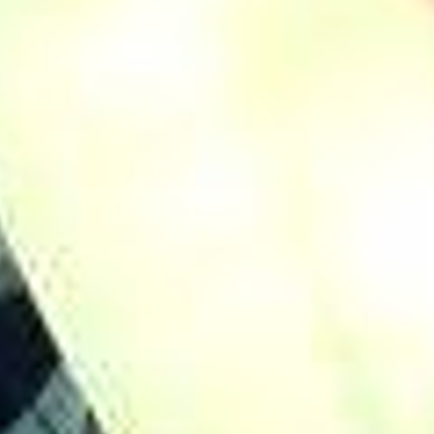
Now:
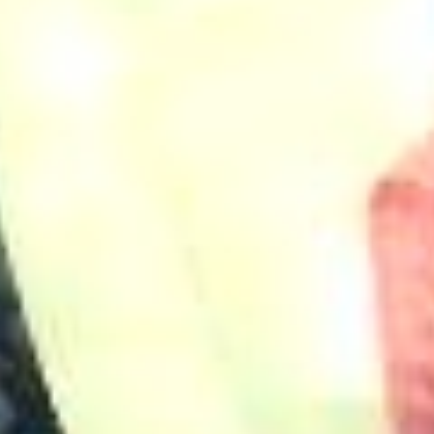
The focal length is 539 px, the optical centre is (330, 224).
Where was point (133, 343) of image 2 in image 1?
[24, 101]
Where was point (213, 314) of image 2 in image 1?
[60, 23]
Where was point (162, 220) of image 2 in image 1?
out of view
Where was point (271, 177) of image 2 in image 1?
out of view
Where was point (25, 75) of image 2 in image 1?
out of view
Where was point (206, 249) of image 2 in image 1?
out of view
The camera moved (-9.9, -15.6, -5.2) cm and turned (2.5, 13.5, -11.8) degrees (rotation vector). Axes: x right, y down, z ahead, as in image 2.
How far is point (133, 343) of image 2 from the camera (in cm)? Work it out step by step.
Match in image 1: (24, 101)
Lens distortion: too large to triangulate
Depth ≈ 27.3 cm
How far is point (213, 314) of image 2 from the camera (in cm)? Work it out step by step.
Match in image 1: (60, 23)
Lens distortion: too large to triangulate
Depth ≈ 25.1 cm
